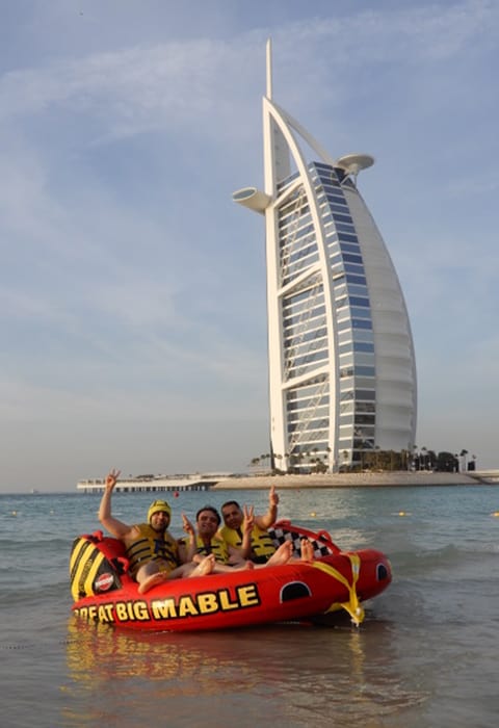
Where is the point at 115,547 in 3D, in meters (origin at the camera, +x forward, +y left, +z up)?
(8.14, 1.43, -1.97)

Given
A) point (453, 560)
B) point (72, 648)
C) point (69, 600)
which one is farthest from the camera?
point (453, 560)

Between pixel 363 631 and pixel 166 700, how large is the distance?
2.78 metres

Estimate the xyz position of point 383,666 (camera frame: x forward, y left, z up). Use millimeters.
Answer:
(5914, -1042, -2356)

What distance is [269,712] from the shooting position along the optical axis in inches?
188

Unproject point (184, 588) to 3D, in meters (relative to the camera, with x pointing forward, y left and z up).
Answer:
(7.27, 0.62, -2.15)

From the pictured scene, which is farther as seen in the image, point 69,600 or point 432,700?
point 69,600

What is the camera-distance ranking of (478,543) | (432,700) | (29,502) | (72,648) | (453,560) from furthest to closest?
1. (29,502)
2. (478,543)
3. (453,560)
4. (72,648)
5. (432,700)

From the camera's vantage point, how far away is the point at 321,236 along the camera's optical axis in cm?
7819

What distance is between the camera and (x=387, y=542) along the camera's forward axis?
1677 cm

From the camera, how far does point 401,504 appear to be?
128 feet

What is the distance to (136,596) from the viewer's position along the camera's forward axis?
7.55 metres

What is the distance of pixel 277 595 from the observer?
23.3 feet

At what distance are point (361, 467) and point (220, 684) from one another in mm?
73877

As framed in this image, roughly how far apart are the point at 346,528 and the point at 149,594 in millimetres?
14480

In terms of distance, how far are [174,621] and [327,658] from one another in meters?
1.79

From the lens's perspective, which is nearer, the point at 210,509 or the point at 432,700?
the point at 432,700

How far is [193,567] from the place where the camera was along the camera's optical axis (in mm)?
7672

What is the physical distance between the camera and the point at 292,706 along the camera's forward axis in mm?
4883

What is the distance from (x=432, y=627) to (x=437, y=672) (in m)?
1.86

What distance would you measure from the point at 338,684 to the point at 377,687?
0.28m

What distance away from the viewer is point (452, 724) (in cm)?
447

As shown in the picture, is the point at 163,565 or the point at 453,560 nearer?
the point at 163,565
